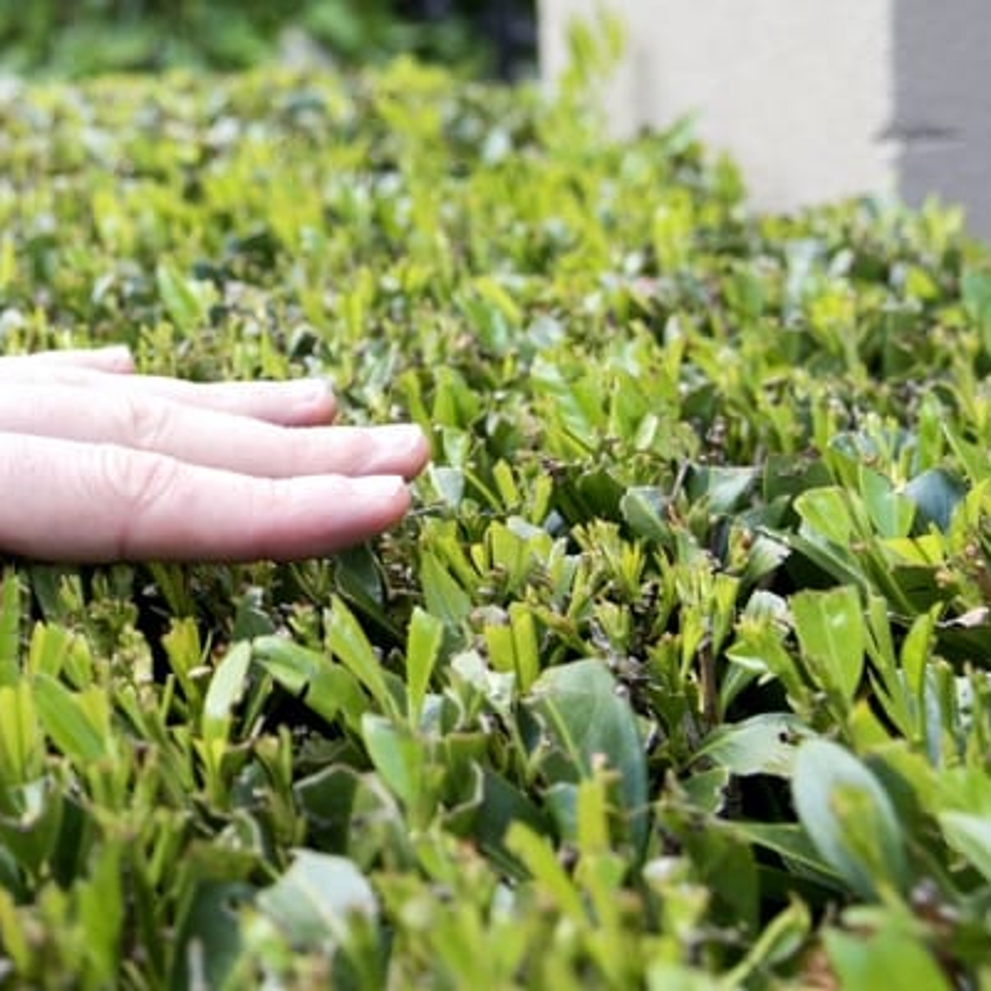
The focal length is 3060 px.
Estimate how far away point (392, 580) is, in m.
0.547
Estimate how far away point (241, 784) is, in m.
0.469
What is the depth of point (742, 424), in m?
0.623
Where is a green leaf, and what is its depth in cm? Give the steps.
Position in the image: (848, 818)
Edges: (806, 742), (895, 888)
Span in pixels = sqrt((895 - 806)^2 + (888 - 742)^2) = 171 px
Real span ≈ 2.4 cm
Distance = focal length * real span / span in pixels = 3060 * 2.4 / 171 = 42.9 cm
